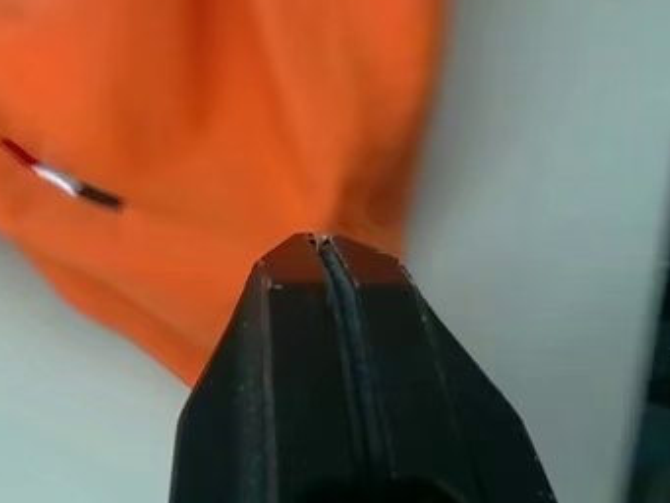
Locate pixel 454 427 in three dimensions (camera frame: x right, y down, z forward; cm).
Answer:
(1.0, 1.4, 6.5)

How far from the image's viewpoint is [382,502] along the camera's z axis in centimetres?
6.1

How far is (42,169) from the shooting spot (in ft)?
0.485

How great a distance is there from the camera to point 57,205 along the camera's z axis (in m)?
0.146

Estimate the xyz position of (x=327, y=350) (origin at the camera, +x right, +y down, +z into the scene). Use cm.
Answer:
(-0.1, 0.9, 7.0)

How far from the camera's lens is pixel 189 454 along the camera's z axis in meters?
0.064

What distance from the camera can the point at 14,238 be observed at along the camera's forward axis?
148mm

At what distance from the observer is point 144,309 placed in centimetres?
14.0

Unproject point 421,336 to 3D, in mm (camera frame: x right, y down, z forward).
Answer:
(8, 8, 72)

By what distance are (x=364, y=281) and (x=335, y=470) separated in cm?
2.2

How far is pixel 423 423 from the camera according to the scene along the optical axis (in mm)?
65

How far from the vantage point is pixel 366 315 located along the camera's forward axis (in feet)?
0.239

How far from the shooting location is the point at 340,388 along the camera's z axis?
6.6 centimetres
